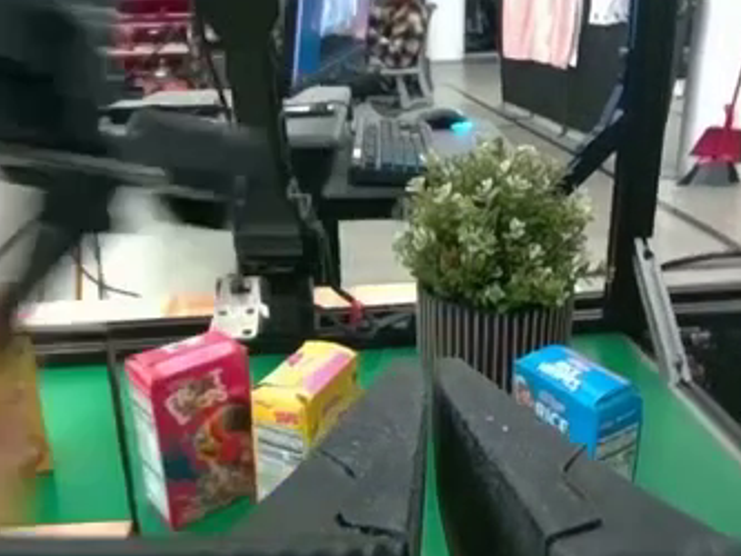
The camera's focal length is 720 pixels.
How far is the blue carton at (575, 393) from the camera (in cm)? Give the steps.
Physical span ~ 8.2 cm
Endpoints: (526, 357), (637, 439)
Span in the image = sqrt((637 - 526)**2 + (439 - 357)**2) = 138 px
Depth = focal length * physical span / span in the image = 720 * 8.2 / 138 = 42.8 cm
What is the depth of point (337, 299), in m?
0.80
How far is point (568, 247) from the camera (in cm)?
56.9
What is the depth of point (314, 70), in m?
1.11
